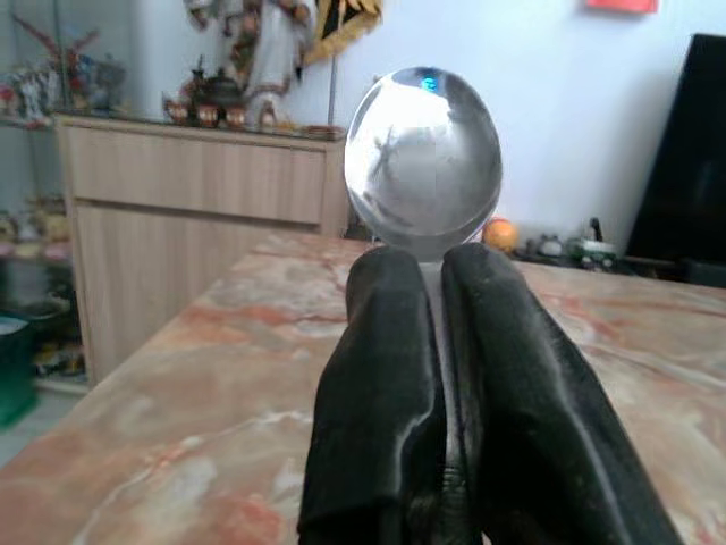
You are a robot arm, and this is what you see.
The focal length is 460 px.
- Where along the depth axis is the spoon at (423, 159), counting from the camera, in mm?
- 117 mm.
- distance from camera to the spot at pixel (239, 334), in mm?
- 469 mm.
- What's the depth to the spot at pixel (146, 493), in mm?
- 271 mm.
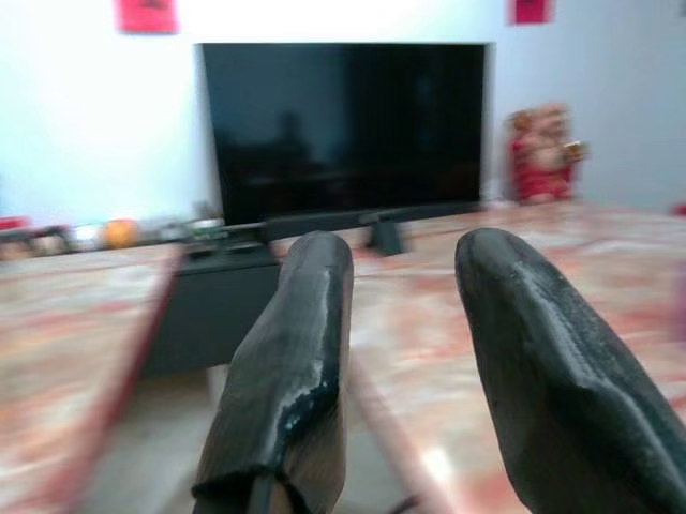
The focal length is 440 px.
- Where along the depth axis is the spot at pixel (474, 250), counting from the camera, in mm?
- 89 mm.
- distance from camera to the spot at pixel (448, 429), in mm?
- 314 mm.
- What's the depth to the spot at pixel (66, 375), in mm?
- 430 mm.
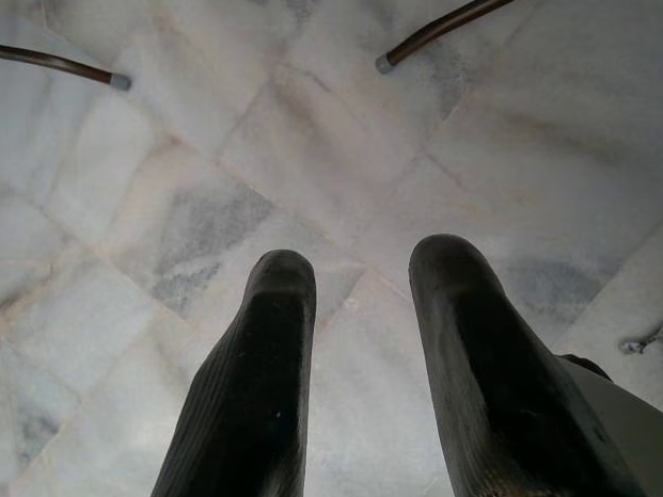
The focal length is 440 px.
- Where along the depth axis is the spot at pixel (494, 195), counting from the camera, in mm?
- 613 mm.
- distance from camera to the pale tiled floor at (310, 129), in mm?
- 676 mm.
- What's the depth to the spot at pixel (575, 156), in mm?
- 594 mm.
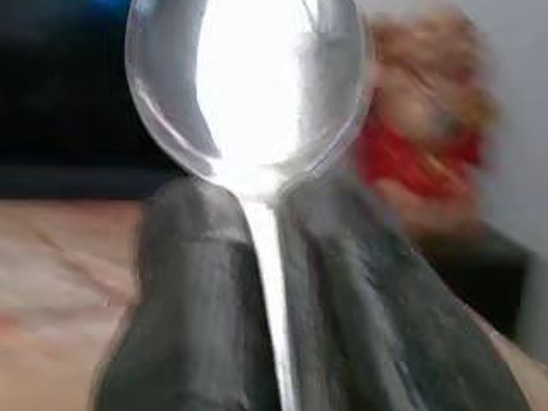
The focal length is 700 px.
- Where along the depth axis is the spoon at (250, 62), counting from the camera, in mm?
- 113 mm.
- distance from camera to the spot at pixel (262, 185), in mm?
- 111 mm.
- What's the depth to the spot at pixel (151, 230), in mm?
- 84 mm.
